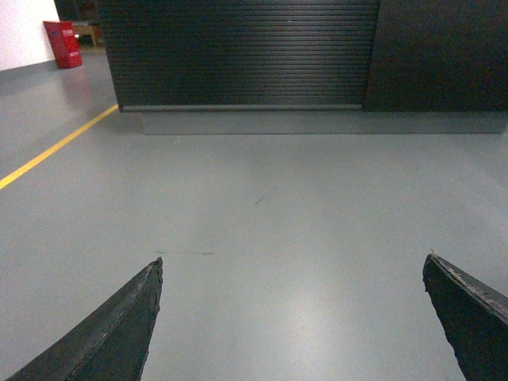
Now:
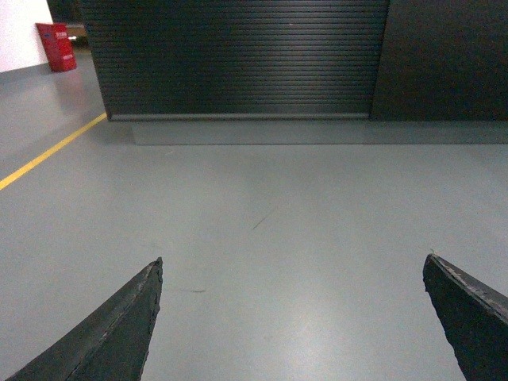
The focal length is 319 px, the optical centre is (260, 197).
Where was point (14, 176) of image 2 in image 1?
[33, 163]
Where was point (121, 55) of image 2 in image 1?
[132, 50]
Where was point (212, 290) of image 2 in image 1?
[219, 255]
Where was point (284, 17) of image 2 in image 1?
[283, 15]
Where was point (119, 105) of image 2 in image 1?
[130, 96]
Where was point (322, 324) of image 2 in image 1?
[316, 281]
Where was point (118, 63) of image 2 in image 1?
[130, 57]
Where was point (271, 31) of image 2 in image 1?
[271, 28]
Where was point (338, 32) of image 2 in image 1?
[333, 28]
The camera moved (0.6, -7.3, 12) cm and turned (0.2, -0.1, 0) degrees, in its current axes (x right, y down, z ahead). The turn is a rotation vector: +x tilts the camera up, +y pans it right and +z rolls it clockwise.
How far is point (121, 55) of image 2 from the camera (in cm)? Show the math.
In image 1: (132, 50)
Lens distortion: small
Corrected for the turn = (132, 50) rotated by (-0.2, 0.1, 0) degrees = (133, 51)
Disparity in x = 133 - 121 = 12 px
Pixels from centre = 133 - 260 = -127 px
Depth = (focal length × move right - pixels from centre × move ahead) / disparity = (319 × 0.6 - (-127) × 12) / 12 = (191.4 - (-1524)) / 12 = 1715.4 / 12 = 143.0 cm
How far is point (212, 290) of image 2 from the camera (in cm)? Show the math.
In image 1: (219, 255)
Lens distortion: small
Corrected for the turn = (219, 255) rotated by (-0.2, 0.1, 0) degrees = (220, 256)
Disparity in y = 256 - 290 = -34 px
Pixels from centre = 256 - 197 = 59 px
Depth = (focal length × move down - pixels from centre × move ahead) / disparity = (319 × (-7.3) - 59 × 12) / (-34) = (-2328.7 - 708) / (-34) = -3036.7 / (-34) = 89.3 cm
